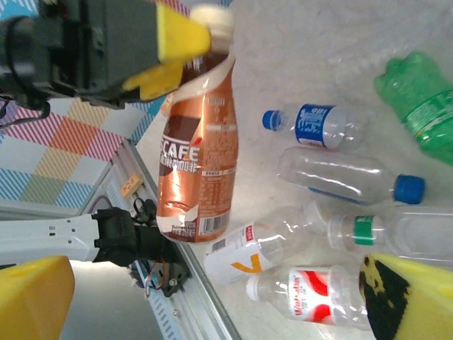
If some code reports x(the brown bottle seen at (200,140)) > x(the green bottle seen at (424,99)) for this photo, which way across the image, right or left, does its x-axis run?
left
Applying a synthetic depth-of-field filter focused right near the lens, which would lose more detail, the brown bottle seen at (200,140) or the green bottle seen at (424,99)?
the green bottle
A curtain drawn across the picture starting from the right side would cover which first, the brown bottle seen at (200,140) or the green bottle seen at (424,99)?
the green bottle
